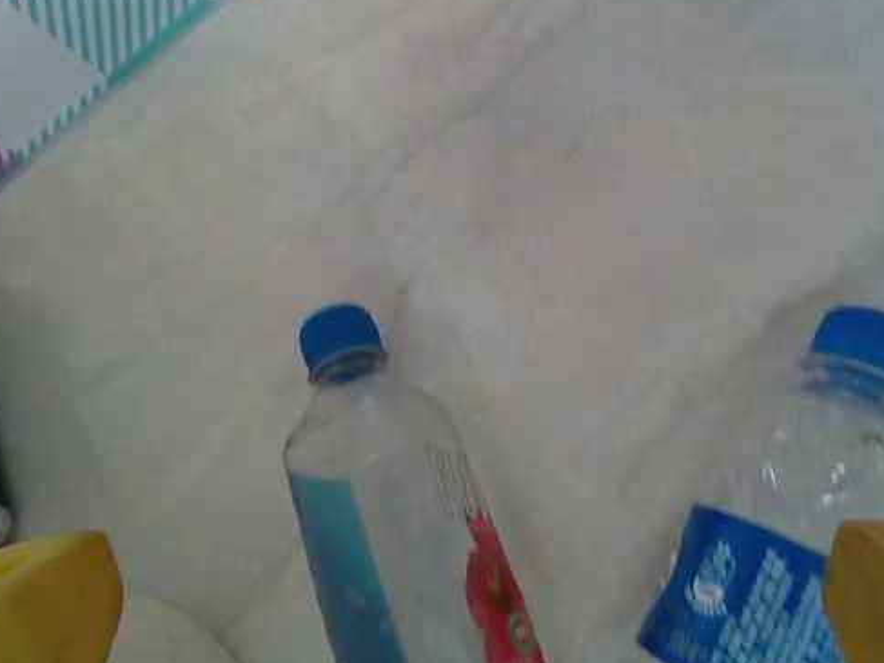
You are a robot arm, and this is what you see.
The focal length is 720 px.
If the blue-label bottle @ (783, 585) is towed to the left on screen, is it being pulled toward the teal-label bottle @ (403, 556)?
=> yes
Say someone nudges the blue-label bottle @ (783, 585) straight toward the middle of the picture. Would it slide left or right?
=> left
